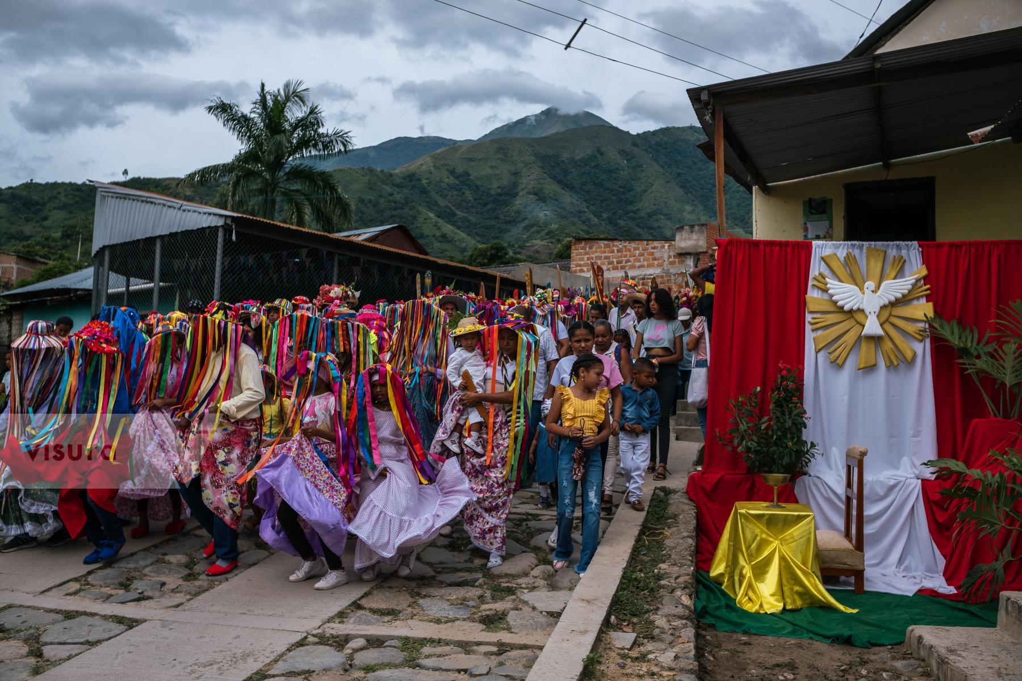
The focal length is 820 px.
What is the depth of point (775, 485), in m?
6.03
